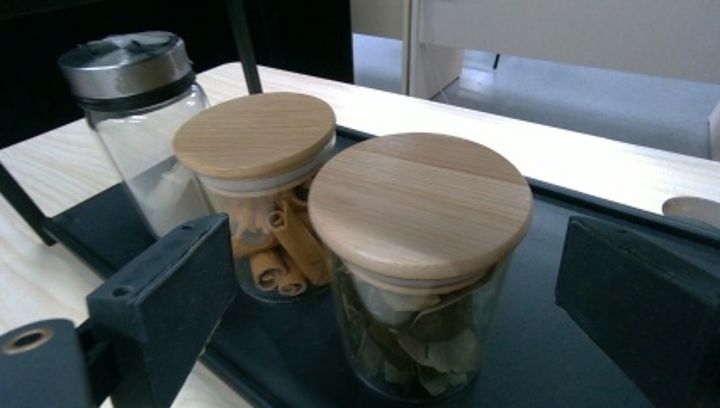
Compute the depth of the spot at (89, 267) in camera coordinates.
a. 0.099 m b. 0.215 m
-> b
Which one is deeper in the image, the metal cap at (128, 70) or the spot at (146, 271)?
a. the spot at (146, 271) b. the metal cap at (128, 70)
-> b
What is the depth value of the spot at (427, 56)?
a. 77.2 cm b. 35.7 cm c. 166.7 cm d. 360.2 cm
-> c
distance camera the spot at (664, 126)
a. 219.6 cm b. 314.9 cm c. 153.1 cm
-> c
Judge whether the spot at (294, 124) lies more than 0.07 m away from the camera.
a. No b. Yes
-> b
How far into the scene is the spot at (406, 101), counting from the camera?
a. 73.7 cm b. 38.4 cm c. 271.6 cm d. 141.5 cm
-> b
